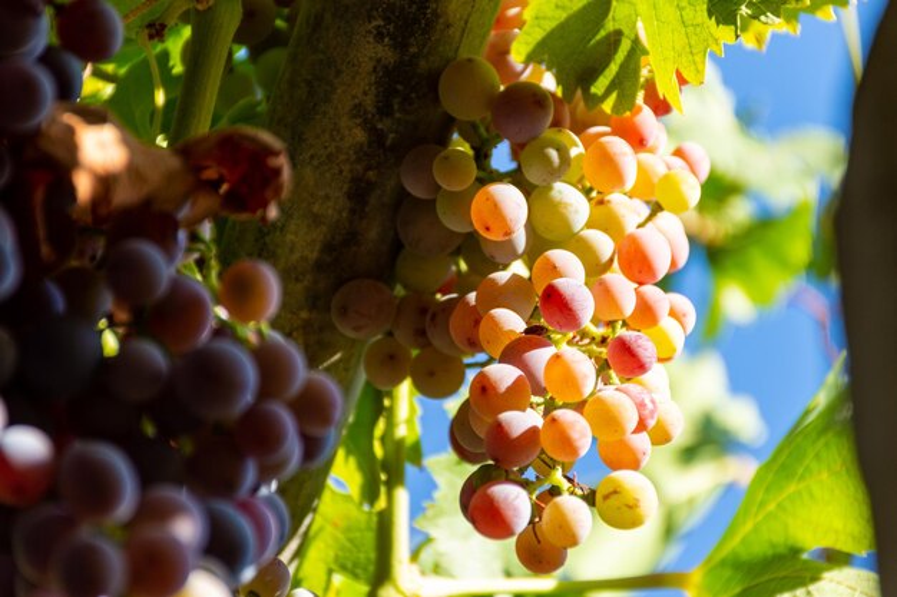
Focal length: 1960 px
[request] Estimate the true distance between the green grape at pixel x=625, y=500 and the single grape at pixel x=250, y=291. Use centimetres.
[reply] I'd say 14.5 centimetres.
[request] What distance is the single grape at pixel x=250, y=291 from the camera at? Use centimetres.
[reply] Depth: 37.9 centimetres.
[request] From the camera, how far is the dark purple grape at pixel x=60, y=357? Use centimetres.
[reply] Roughly 35.6 centimetres from the viewpoint.
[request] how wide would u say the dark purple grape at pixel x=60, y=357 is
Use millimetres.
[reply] Around 16 millimetres across.
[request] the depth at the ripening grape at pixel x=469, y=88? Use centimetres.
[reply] It's 50.3 centimetres away.
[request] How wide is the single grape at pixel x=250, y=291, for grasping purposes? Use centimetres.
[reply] I'd estimate 1.3 centimetres.
